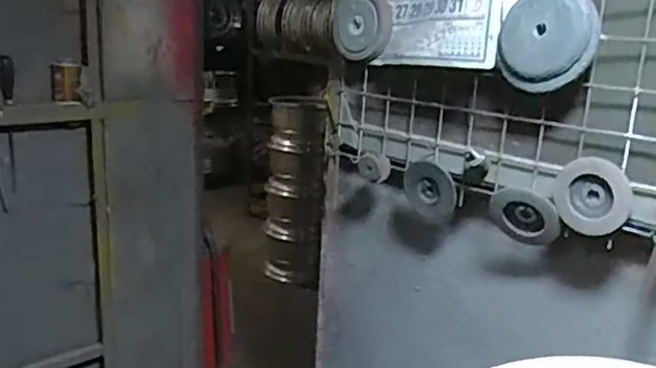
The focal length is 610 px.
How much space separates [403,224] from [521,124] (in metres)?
0.280

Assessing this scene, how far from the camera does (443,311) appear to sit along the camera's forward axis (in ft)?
3.328

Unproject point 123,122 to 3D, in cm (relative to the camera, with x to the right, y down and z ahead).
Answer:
(-46.0, -13.8, 137.1)

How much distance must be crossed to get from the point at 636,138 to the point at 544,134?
0.113 metres

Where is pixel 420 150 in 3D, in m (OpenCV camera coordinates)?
(0.141, -0.050, 0.922)

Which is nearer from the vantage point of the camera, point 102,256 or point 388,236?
point 388,236

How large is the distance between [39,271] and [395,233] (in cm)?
81.5

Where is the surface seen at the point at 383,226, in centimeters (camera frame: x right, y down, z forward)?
(9.3, 7.2, 102.8)

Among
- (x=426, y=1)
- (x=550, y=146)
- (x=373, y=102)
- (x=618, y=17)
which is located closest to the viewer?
(x=618, y=17)

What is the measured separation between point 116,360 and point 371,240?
760mm

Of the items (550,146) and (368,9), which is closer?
(550,146)

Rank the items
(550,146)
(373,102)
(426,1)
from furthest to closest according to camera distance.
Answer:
(373,102) > (426,1) > (550,146)

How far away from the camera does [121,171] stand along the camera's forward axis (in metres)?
1.387

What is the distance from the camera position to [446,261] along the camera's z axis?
973mm

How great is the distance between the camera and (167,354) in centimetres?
151.5

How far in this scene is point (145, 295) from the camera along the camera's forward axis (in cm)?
146.4

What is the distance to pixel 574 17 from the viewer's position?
700 millimetres

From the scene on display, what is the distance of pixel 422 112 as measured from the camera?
0.932m

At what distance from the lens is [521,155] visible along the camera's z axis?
820 millimetres

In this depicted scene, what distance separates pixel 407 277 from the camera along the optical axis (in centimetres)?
102.8

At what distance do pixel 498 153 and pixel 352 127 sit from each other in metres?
0.282

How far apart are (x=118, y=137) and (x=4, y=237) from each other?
0.312 metres

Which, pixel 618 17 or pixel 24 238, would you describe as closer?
pixel 618 17
